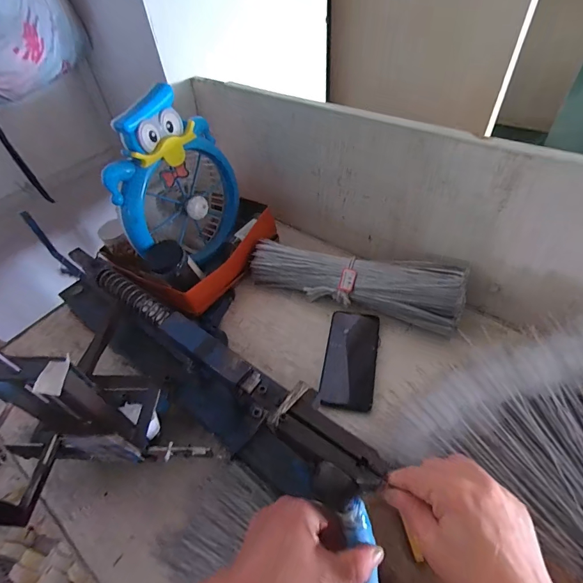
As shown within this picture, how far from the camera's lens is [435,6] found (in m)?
1.118

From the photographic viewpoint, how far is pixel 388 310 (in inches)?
22.53

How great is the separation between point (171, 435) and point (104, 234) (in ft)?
1.262

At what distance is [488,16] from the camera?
1.129 metres

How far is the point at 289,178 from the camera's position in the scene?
674 mm

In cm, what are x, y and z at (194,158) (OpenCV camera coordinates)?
(-16.4, -22.4, 60.9)

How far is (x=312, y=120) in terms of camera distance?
22.53 inches

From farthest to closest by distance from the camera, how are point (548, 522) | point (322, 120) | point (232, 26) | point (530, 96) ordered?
point (530, 96) > point (232, 26) > point (322, 120) > point (548, 522)

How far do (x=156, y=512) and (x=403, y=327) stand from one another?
0.430 metres

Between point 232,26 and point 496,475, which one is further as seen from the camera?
point 232,26

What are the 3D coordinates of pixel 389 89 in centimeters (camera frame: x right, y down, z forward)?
(34.8, -71.6, 127.7)

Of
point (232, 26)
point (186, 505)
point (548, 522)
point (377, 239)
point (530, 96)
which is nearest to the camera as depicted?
point (548, 522)

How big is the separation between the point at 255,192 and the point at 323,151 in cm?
20.8

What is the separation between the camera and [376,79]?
1253mm

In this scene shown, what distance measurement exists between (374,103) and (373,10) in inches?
10.68

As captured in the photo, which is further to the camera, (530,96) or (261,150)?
(530,96)

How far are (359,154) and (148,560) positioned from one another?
600mm

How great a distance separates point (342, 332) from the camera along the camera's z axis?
57.7cm

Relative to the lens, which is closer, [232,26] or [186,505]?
[186,505]

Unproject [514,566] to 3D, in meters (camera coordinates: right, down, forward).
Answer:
(0.133, 0.165, 0.216)

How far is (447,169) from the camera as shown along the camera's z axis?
1.581 ft

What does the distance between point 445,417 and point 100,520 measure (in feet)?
1.435

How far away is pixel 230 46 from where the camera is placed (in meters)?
0.733
